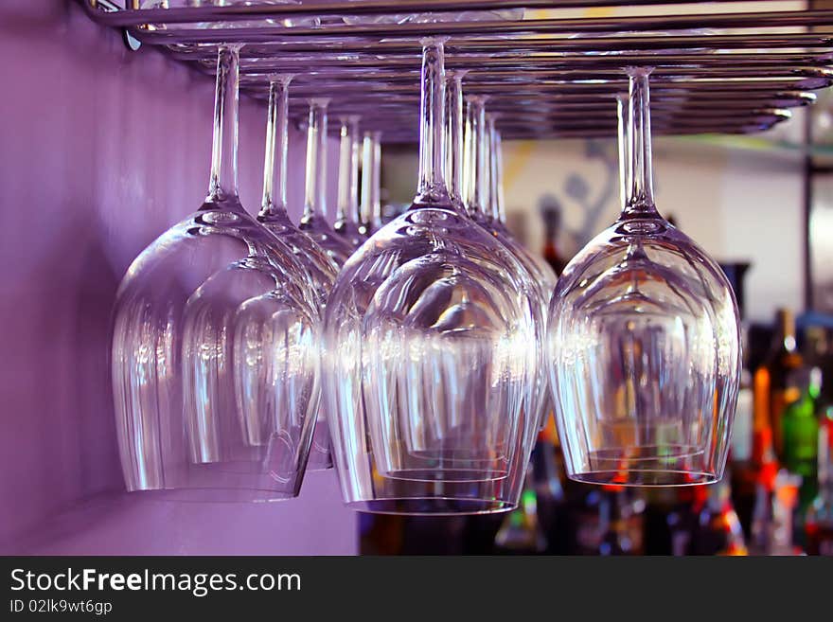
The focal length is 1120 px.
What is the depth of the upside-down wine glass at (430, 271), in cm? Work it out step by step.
Endpoints: (430, 41), (430, 516)
Actual span ≈ 19.8 cm
Apparent span = 516 - 41 = 475 px
Distance = focal length * actual span / apparent span = 1120 * 19.8 / 475 = 46.7 cm
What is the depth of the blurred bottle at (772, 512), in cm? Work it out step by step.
Endpoints: (779, 469), (779, 555)
Actual span ≈ 15.1 cm
Apparent span = 555 - 469 = 86 px
Distance = focal length * actual span / apparent span = 1120 * 15.1 / 86 = 196.7 cm
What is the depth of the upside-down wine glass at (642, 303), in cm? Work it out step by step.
Endpoints: (645, 70), (642, 487)
Actual span ≈ 18.1 cm
Apparent span = sqrt((645 - 642)^2 + (487 - 70)^2) = 417 px
Distance = focal length * actual span / apparent span = 1120 * 18.1 / 417 = 48.6 cm
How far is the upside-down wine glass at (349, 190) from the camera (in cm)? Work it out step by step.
Endpoints: (347, 116), (353, 248)
Actual span ≈ 9.0 cm
Apparent span = sqrt((353 - 347)^2 + (248 - 116)^2) = 132 px
Distance = focal length * actual span / apparent span = 1120 * 9.0 / 132 = 76.4 cm
